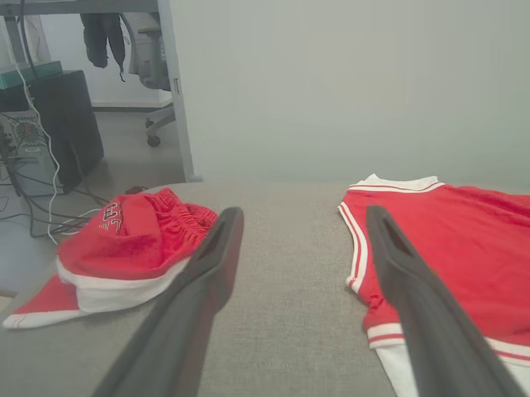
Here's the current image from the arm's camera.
Prompt: Planning a pinch grasp: is the garment at [123, 257] narrower than the 0.21 m finger gap? (yes/no)
Response: Yes

Prompt: Say the depth of the garment at [123, 257]. Answer in m.
Response: Approx. 0.277 m

